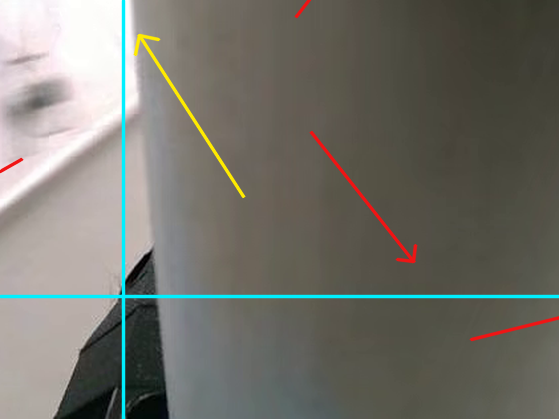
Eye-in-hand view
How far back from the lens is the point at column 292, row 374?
around 5.8 centimeters
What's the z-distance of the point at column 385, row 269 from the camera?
around 5.1 centimeters
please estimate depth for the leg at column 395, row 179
around 4.7 centimeters
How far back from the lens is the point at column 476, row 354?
around 5.5 centimeters
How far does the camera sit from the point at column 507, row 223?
around 4.8 centimeters
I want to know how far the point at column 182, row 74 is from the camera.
around 4.7 centimeters
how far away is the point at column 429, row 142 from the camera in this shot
around 4.5 centimeters
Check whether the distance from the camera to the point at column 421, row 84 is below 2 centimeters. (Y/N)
N
